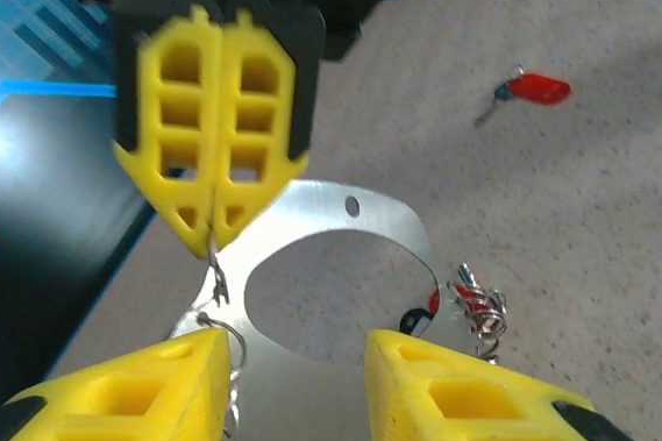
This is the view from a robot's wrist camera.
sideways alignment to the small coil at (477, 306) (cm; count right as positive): +9.9
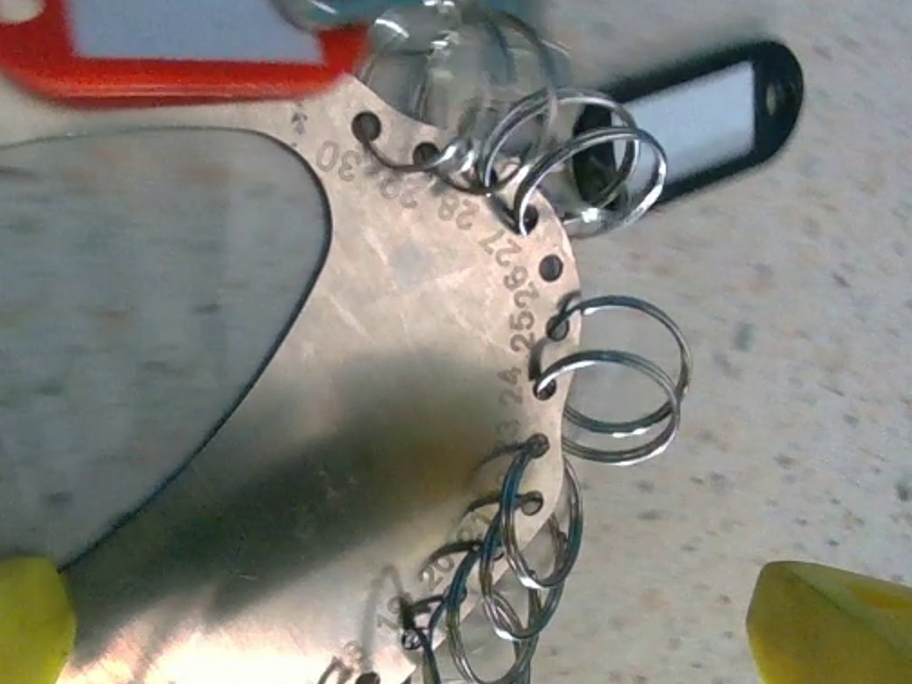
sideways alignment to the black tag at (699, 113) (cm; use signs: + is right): +5.0
